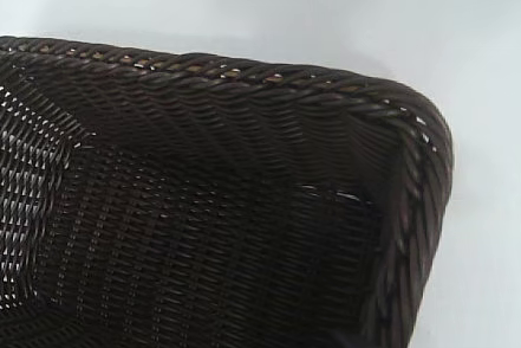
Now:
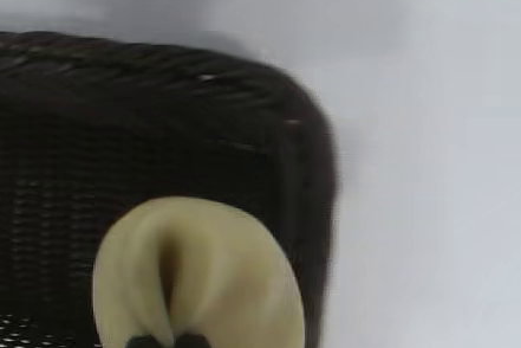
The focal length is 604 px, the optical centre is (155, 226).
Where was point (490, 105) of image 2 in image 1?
out of view
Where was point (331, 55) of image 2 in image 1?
hidden
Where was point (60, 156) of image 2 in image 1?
[172, 195]
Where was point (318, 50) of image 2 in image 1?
hidden
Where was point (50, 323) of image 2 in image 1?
[130, 347]
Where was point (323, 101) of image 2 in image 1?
hidden
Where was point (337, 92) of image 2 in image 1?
hidden
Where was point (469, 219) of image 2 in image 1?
out of view
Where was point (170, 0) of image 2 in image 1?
hidden
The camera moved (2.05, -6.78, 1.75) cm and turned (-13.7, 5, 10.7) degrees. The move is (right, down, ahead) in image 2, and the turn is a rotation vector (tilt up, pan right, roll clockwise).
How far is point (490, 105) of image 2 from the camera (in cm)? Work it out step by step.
Same point in image 1: out of view, so can't triangulate
Depth by eye ~ 26.3 cm
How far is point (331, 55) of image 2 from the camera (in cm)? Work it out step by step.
Same point in image 1: hidden, so can't triangulate
Depth by eye ~ 29.1 cm
